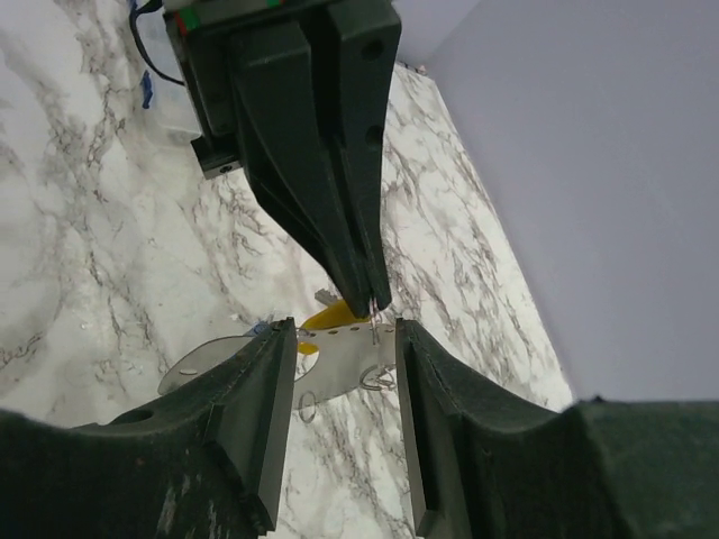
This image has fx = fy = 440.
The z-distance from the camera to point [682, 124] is 0.585 m.
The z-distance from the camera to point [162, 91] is 0.433 m.
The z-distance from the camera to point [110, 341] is 0.328 m.
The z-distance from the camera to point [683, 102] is 0.584 m.
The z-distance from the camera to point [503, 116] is 0.793 m.
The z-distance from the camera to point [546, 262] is 0.734 m.
